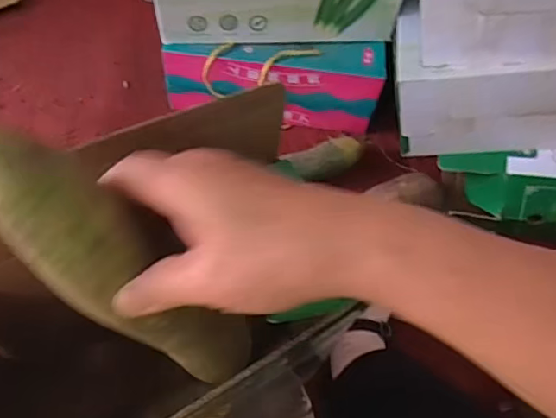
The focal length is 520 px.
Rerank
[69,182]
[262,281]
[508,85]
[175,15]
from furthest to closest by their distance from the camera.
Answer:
[175,15] → [508,85] → [69,182] → [262,281]

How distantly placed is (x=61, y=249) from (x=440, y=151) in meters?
0.646

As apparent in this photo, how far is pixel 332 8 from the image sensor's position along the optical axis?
749 mm

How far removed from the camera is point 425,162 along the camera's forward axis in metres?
0.848

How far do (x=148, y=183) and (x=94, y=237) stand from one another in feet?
0.106

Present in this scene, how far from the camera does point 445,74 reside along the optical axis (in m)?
0.689

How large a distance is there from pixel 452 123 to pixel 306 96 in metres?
0.222

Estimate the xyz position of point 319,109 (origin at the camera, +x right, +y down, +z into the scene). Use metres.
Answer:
(0.067, -0.159, 0.832)

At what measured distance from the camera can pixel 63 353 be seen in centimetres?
49.1

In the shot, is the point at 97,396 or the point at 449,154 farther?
the point at 449,154

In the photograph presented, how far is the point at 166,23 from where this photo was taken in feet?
2.435

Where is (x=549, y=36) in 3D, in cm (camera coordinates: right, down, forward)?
(32.0, -20.3, 61.3)

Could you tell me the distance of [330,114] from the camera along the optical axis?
0.865 meters

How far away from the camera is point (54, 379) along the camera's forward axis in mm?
484

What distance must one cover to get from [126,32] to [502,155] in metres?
0.664

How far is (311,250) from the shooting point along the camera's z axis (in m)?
0.193

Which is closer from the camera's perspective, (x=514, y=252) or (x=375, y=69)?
(x=514, y=252)

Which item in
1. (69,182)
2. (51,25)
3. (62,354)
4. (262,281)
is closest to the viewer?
(262,281)

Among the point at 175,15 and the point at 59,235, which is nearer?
the point at 59,235

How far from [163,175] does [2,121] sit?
0.766m

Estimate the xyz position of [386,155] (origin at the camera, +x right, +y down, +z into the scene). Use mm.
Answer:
(183, -91, 879)

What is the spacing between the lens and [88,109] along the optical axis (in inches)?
35.00

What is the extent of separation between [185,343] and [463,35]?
53.3 centimetres
